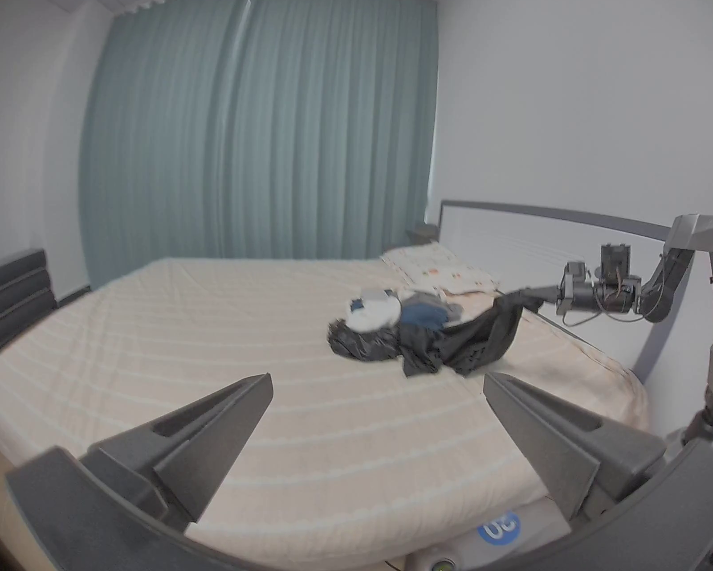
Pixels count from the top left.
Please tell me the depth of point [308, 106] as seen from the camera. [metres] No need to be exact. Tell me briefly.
Point [308, 106] lies at roughly 1.44 m from the camera.
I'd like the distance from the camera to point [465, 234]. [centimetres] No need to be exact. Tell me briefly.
Point [465, 234] lies at roughly 128 cm from the camera.
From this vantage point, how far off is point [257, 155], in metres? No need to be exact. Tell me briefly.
Point [257, 155] lies at roughly 1.52 m from the camera.
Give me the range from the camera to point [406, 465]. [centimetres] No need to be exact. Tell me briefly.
From the lens, point [406, 465] is about 33 cm away.
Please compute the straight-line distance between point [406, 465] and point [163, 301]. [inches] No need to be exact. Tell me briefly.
Measured point to point, point [406, 465] and point [163, 301] are 40 in apart.
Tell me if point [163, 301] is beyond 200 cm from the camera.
no
